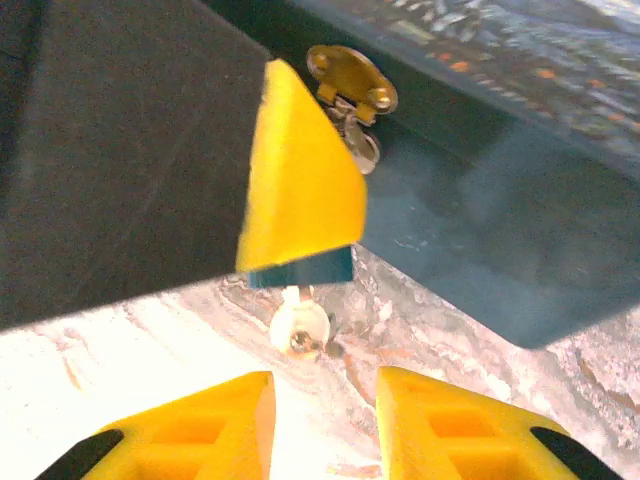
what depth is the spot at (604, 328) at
0.177m
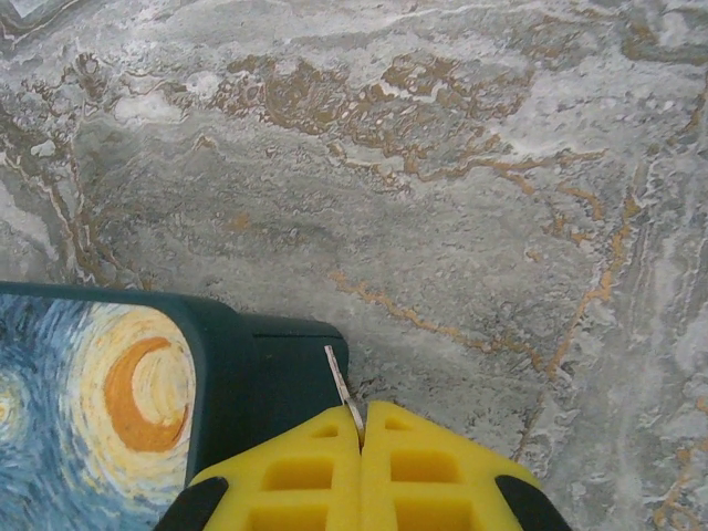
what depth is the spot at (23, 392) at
0.089m
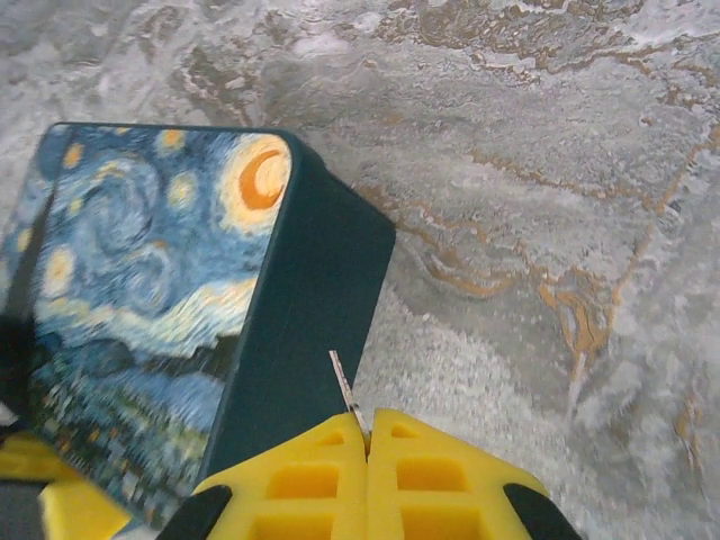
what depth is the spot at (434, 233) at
0.186m
